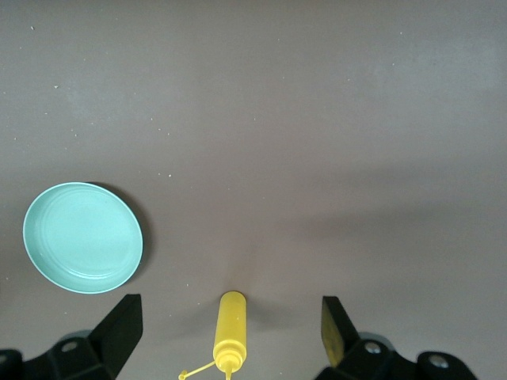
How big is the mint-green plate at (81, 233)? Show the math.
Physical size ~ 20.0 cm
Opposite edges: (27, 210), (137, 265)
Size in the image = sqrt((137 - 27)**2 + (265 - 210)**2) = 123 px
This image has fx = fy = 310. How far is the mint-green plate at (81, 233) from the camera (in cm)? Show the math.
Depth = focal length * physical size / size in the image = 310 * 20.0 / 123 = 50.4 cm
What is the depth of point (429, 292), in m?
0.565
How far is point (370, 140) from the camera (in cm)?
50.3
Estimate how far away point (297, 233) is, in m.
0.535
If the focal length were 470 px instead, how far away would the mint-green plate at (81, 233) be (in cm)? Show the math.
Depth = focal length * physical size / size in the image = 470 * 20.0 / 123 = 76.4 cm
